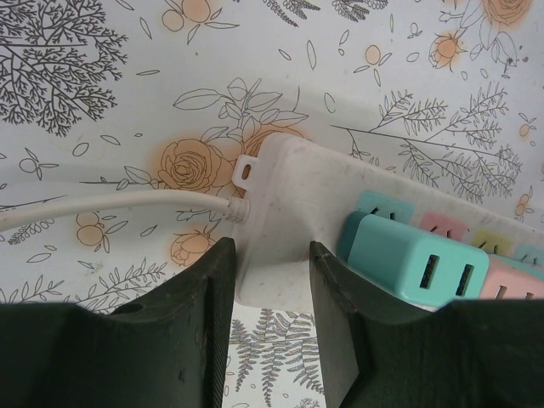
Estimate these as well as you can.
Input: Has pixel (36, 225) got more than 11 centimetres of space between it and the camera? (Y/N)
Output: Y
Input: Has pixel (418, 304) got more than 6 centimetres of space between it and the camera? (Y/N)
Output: Y
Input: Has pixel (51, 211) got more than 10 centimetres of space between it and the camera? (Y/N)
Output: Y
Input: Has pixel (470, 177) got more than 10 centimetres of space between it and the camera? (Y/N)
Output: Y
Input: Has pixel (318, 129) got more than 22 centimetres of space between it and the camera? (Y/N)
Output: N
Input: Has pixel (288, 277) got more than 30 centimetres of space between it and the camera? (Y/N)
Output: N
